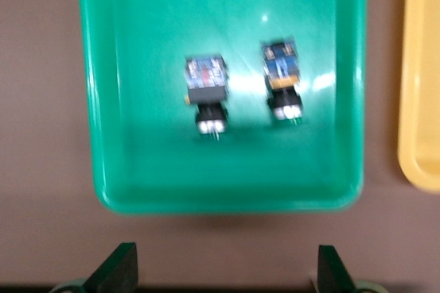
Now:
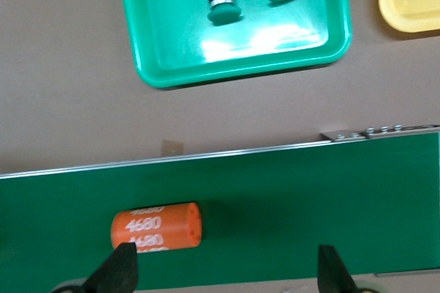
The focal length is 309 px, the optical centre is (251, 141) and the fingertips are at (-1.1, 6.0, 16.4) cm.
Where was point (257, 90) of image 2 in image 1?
[242, 229]
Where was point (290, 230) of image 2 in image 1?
out of view
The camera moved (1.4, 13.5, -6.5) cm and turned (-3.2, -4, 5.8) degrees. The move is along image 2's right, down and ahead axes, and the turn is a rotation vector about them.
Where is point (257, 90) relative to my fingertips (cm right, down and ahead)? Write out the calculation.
In image 1: (242, 229)
Lens distortion: small
Without the rotation = (242, 229) rotated by (3.2, 4, -5.8) degrees = (271, 210)
Shift in y = 210 - 90 = 120 px
Pixels from centre = 210 - 141 = 69 px
Depth = (focal length * move down - pixels from centre * move ahead) / shift = (309 * 13.5 - 69 * (-6.5)) / 120 = (4171.5 - (-448.5)) / 120 = 4620 / 120 = 38.5 cm
Right of the camera = (x - centre x) * depth / focal length = (257 - 251) * 38.5 / 309 = 0.7 cm
Down from the camera = (y - centre y) * depth / focal length = (90 - 141) * 38.5 / 309 = -6.4 cm
Offset = (right, down, depth) - fingertips = (0.7, -6.4, 38.5) - (-1.1, 6.0, 16.4) = (1.8, -12.4, 22.1) cm
Would the fingertips close on that exact spot? no
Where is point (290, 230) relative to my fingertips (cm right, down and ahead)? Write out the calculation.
In image 1: out of view, so can't triangulate
Depth: about 33.4 cm
Right of the camera: about 4.2 cm
Down from the camera: about 9.8 cm
Offset = (right, down, depth) - fingertips = (4.2, 9.8, 33.4) - (-1.1, 6.0, 16.4) = (5.3, 3.8, 17.0) cm
Would the fingertips close on that exact spot? no
